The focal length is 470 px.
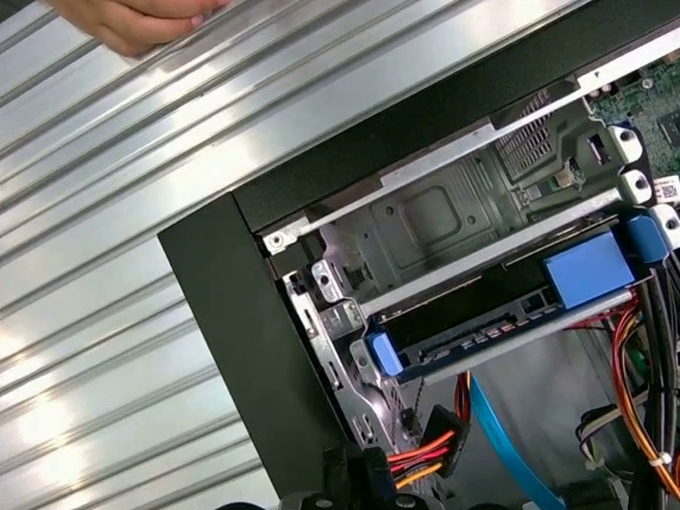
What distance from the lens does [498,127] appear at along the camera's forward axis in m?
0.173

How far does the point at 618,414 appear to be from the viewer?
0.259 meters

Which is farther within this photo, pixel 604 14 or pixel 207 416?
pixel 207 416

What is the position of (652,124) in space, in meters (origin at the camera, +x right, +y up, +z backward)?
(0.197, 0.082, -0.302)

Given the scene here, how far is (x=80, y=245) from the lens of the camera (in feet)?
1.224

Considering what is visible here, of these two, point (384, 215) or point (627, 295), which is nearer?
point (627, 295)

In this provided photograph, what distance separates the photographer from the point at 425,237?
336 millimetres

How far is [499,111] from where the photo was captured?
0.546ft

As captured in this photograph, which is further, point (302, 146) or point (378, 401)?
point (302, 146)

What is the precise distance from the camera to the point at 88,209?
37.2cm

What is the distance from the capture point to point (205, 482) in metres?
0.361

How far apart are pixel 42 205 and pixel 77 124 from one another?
73mm

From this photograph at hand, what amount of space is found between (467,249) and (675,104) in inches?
6.09

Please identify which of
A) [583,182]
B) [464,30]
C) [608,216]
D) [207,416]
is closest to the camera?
[608,216]

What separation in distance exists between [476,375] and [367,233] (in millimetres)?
127

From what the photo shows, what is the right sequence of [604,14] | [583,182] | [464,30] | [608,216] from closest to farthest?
[604,14], [608,216], [583,182], [464,30]

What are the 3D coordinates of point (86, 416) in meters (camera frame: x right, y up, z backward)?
(-0.209, -0.133, -0.373)

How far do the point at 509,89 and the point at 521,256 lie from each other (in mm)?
62

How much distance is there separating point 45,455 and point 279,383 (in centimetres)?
32.4

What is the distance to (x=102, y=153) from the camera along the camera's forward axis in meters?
0.369

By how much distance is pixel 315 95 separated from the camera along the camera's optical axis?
1.139 feet

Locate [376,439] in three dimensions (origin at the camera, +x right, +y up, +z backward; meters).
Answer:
(0.014, -0.070, -0.177)

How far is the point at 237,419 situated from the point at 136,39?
0.950 ft
